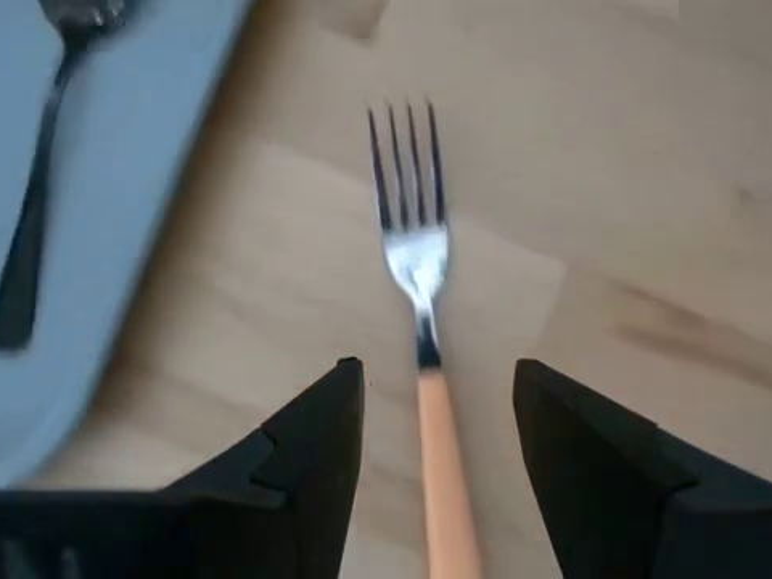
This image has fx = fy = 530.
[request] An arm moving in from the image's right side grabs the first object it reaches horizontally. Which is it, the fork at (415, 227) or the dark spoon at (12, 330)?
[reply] the fork
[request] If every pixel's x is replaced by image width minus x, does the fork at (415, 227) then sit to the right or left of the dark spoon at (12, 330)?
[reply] left
